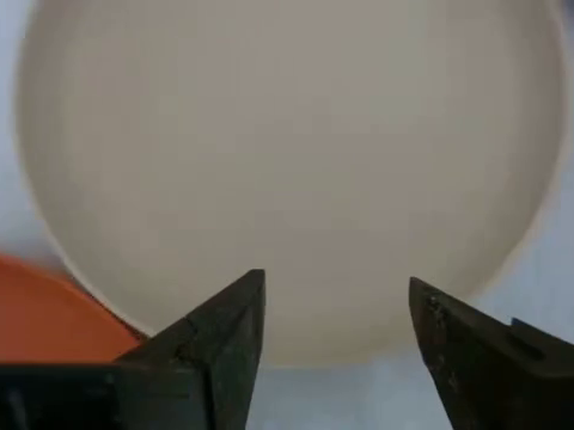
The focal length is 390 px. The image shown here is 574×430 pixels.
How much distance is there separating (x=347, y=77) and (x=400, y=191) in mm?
60

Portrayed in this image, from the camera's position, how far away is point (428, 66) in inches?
6.96

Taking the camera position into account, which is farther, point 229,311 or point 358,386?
point 358,386

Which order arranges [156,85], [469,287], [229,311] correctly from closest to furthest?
1. [229,311]
2. [469,287]
3. [156,85]

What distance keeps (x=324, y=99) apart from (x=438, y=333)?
0.128m

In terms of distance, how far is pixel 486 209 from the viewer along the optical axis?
0.166 meters

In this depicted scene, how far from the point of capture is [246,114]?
0.615 feet

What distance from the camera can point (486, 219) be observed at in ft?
0.541

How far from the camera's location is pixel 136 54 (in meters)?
0.200

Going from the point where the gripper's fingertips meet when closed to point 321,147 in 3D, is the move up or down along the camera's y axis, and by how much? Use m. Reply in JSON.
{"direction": "up", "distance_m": 0.051}

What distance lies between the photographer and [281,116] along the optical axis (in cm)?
18.5

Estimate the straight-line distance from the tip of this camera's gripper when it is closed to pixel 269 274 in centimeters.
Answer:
6.9

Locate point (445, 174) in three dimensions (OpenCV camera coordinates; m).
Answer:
(0.070, -0.018, 0.170)

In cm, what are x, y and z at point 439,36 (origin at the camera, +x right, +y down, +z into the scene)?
(7.1, -8.3, 17.7)

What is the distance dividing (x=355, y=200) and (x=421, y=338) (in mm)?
87

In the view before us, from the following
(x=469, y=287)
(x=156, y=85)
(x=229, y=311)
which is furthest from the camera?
(x=156, y=85)

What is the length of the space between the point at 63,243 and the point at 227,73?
0.114 metres

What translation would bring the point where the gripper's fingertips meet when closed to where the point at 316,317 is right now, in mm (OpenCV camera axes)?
(0, 26, 60)

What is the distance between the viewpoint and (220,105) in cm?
19.0

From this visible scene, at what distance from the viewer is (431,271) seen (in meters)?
0.165

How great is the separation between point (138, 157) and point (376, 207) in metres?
0.118

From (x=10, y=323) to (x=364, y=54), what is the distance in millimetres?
208

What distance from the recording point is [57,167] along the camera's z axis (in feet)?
0.645

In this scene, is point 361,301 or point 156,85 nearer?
point 361,301

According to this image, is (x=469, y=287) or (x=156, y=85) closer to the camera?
(x=469, y=287)

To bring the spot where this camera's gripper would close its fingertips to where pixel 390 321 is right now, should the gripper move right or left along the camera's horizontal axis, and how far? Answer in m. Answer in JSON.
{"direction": "right", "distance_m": 0.032}

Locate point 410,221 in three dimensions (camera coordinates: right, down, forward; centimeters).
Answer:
(5.5, 0.3, 16.9)
